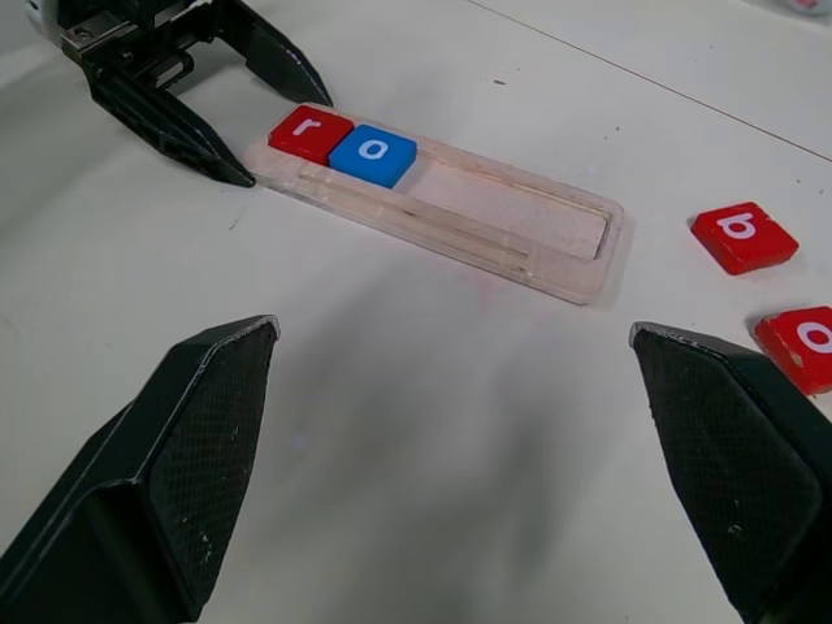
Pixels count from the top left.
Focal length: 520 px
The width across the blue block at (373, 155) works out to 3.2 centimetres.
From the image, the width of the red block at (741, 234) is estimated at 2.9 centimetres.
